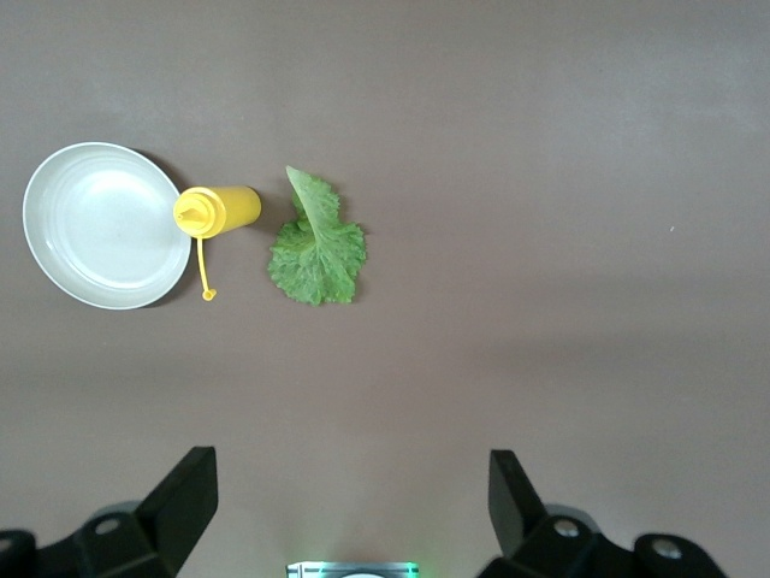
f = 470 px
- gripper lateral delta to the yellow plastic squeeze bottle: 14.9 centimetres to the left
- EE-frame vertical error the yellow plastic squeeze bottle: 10.1 centimetres up
